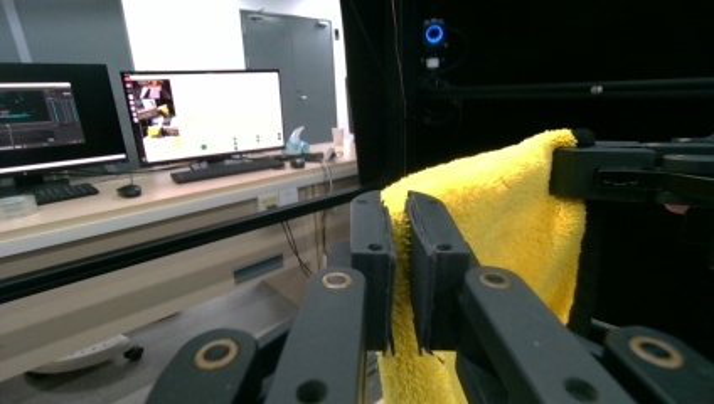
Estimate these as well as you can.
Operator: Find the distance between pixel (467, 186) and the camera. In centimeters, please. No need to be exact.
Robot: Somewhere near 14 centimeters.
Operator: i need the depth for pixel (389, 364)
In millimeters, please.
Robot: Approximately 95 millimeters.
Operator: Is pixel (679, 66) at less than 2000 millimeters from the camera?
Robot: Yes.
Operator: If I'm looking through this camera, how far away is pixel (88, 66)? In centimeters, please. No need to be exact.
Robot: 131 centimeters.
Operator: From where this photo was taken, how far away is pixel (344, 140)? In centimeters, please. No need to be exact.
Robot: About 204 centimeters.
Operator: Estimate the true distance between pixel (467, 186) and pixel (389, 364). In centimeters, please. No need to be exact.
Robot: Looks like 7 centimeters.
